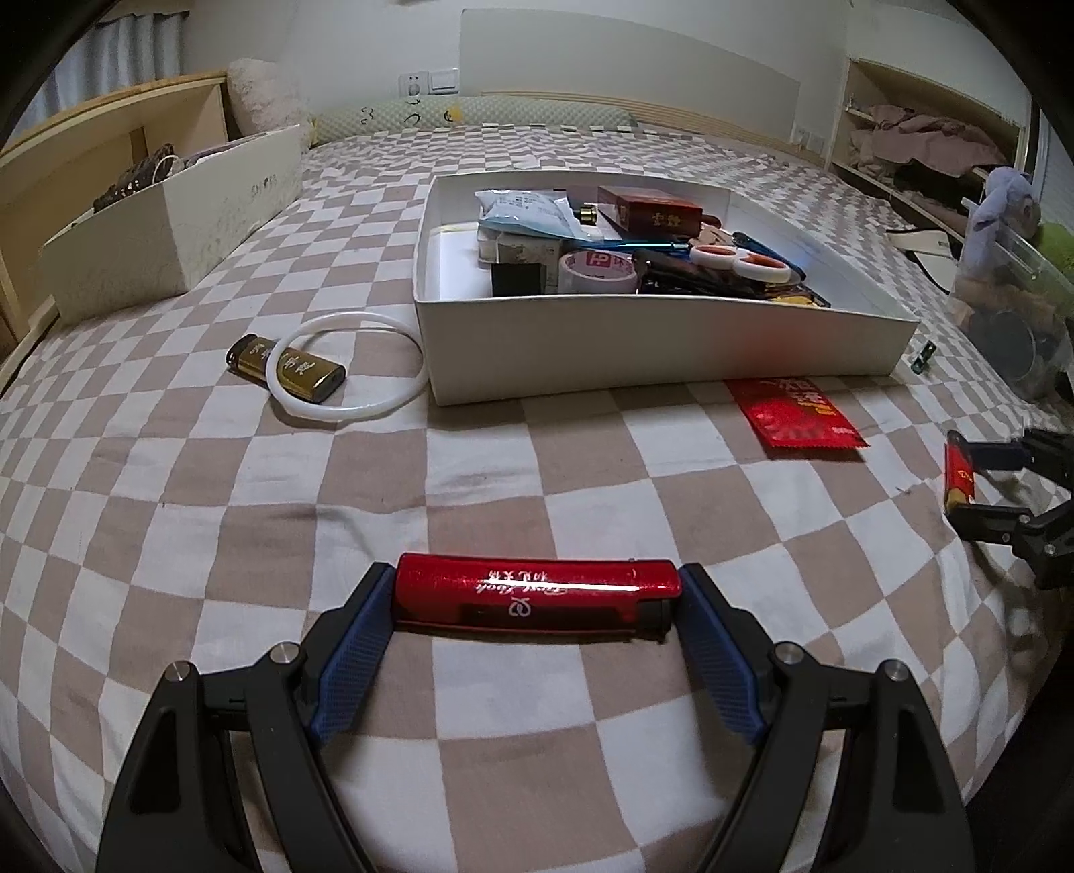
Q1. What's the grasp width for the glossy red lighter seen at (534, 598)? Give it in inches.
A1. 0.8 inches

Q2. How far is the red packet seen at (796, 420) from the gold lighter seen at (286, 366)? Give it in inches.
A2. 9.3 inches

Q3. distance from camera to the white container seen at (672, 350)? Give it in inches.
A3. 6.5 inches

